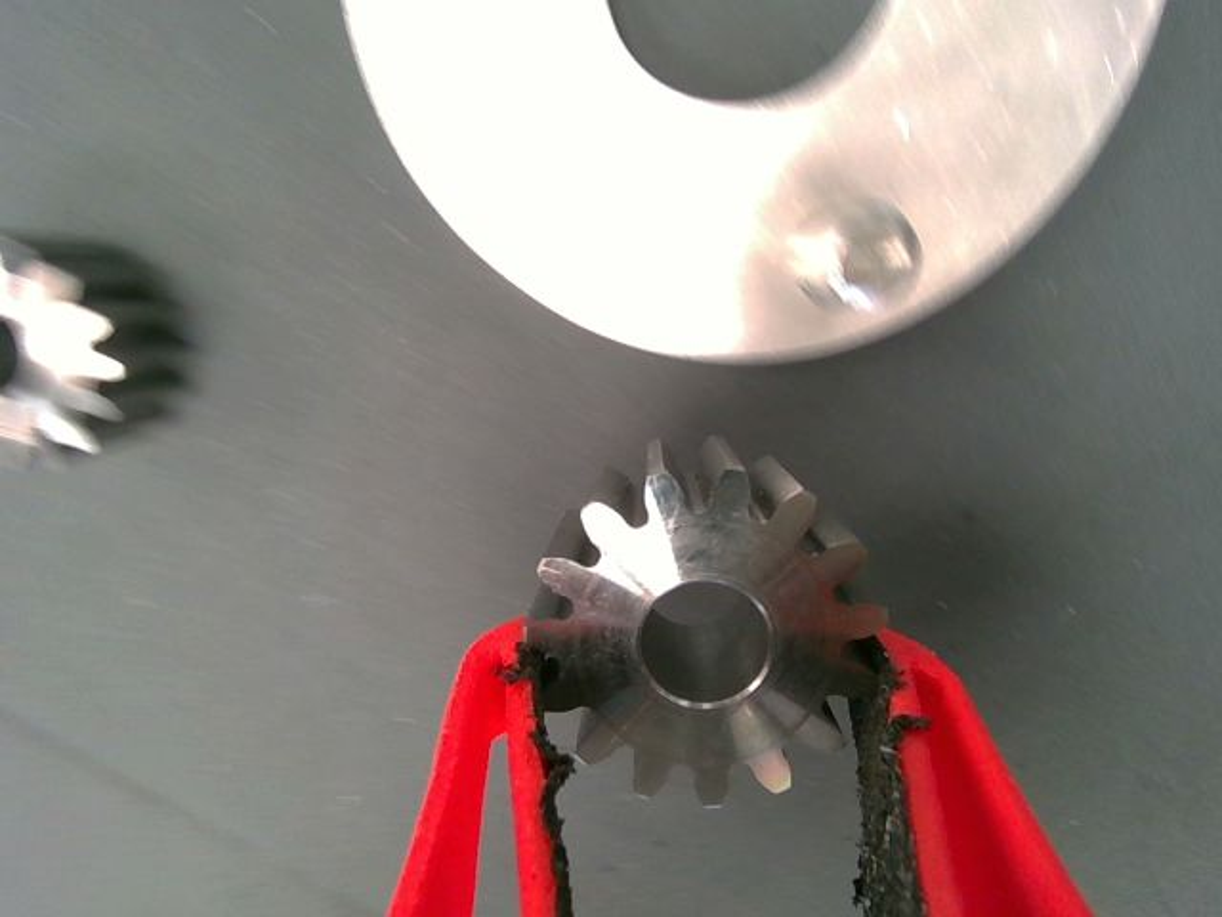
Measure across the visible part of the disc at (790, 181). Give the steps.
Physical size ≈ 11.9 cm
Opposite edges: (415, 181), (1077, 181)
Size in pixels = 1077 - 415 = 662 px
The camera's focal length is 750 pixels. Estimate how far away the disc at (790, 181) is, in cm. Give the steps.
Distance = focal length · physical size / size in pixels = 750 · 11.9 / 662 = 13.5 cm
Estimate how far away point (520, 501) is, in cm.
15.4
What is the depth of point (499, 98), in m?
0.132
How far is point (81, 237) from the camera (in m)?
0.146
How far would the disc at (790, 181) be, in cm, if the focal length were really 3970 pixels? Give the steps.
Distance = focal length · physical size / size in pixels = 3970 · 11.9 / 662 = 71.4 cm
